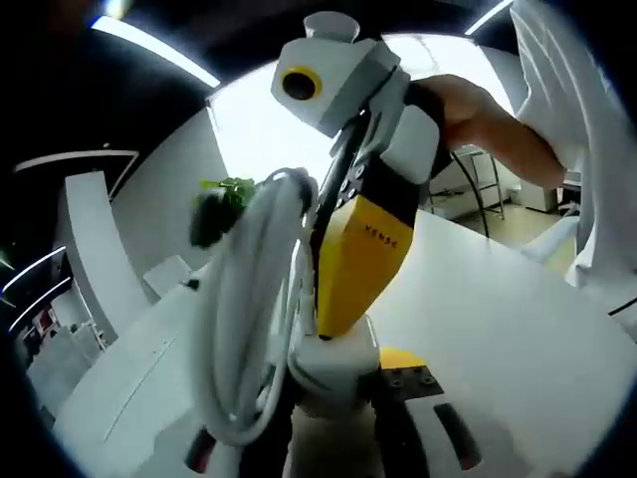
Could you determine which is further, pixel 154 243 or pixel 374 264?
pixel 154 243

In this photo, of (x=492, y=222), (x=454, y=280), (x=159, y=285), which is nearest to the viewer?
(x=454, y=280)

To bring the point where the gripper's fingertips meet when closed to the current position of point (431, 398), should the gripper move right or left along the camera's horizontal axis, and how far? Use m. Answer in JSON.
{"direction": "right", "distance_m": 0.039}

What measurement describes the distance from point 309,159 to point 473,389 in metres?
2.27

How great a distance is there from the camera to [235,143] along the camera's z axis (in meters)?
2.00

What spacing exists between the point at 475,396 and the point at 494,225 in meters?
2.21

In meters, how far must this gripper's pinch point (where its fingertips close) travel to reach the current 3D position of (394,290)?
0.13

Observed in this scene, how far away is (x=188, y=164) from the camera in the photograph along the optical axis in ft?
6.46

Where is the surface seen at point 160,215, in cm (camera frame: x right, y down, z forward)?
(-223.6, -47.1, 210.3)

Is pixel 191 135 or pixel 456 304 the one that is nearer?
pixel 456 304

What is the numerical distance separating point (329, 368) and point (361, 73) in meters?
0.14

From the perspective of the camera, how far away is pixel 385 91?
8.6cm

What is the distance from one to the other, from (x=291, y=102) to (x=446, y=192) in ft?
7.09

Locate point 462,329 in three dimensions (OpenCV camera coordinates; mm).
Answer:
(105, 62, 134)

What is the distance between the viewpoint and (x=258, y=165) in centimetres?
208.7

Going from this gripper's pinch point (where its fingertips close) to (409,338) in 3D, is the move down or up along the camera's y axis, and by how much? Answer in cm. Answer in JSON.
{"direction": "down", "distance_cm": 2.1}

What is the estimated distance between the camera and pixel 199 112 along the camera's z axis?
178.5cm

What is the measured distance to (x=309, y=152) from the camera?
205.5 cm

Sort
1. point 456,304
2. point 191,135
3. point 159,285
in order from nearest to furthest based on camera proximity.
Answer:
point 456,304
point 159,285
point 191,135

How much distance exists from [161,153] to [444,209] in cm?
350.4

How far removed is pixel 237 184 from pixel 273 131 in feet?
5.28

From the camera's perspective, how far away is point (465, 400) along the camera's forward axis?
8.1cm

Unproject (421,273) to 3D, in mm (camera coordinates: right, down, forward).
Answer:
(111, 27, 234)

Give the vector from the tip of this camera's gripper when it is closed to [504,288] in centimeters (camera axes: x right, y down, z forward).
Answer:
(16.6, -1.6, 1.9)

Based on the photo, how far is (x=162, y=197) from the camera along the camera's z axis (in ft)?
6.71

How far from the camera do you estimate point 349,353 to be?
76 mm
